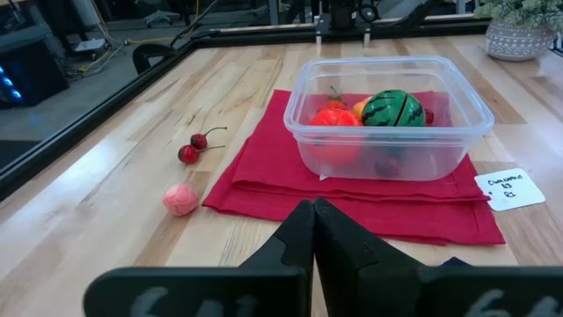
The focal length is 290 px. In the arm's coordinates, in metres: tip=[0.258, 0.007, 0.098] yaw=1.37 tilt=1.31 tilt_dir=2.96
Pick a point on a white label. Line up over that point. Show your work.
White label: pixel (512, 188)
Going straight down, the gripper lands: below the picture
Gap right in the picture ~ 0.187 m
Gap up in the picture ~ 0.114 m
Picture right, in the arm's axes = (cos(yaw), sin(yaw)) = (cos(1.37), sin(1.37)) = (0.199, 0.980)
Picture up, in the arm's axes = (-sin(yaw), cos(yaw)) = (-0.980, 0.199)
Move = gap right * picture right + gap up * picture up = 0.187 * (0.199, 0.980) + 0.114 * (-0.980, 0.199) = (-0.075, 0.206) m
New position = tip + move = (0.258, 0.007) + (-0.075, 0.206) = (0.183, 0.213) m
Length of the move = sqrt((-0.075)**2 + 0.206**2) = 0.219 m
Lined up already (within 0.02 m)? 0.219 >= 0.02, so no
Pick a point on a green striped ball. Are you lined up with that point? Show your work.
Green striped ball: pixel (393, 107)
Going straight down, the gripper lands: below the picture
Gap right in the picture ~ 0.091 m
Gap up in the picture ~ 0.171 m
Picture right, in the arm's axes = (cos(yaw), sin(yaw)) = (cos(1.37), sin(1.37)) = (0.199, 0.980)
Picture up, in the arm's axes = (-sin(yaw), cos(yaw)) = (-0.980, 0.199)
Move = gap right * picture right + gap up * picture up = 0.091 * (0.199, 0.980) + 0.171 * (-0.980, 0.199) = (-0.149, 0.123) m
New position = tip + move = (0.258, 0.007) + (-0.149, 0.123) = (0.109, 0.130) m
Length of the move = sqrt((-0.149)**2 + 0.123**2) = 0.193 m
Lined up (within 0.02 m)? 0.193 >= 0.02, so no
